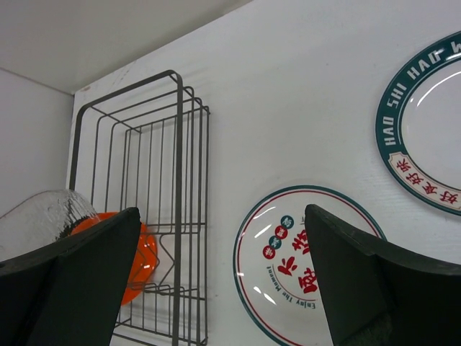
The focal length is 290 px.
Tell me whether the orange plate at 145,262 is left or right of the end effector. left
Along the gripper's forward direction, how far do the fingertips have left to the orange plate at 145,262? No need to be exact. 0.11 m
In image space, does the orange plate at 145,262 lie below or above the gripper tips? below
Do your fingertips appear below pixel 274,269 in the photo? no
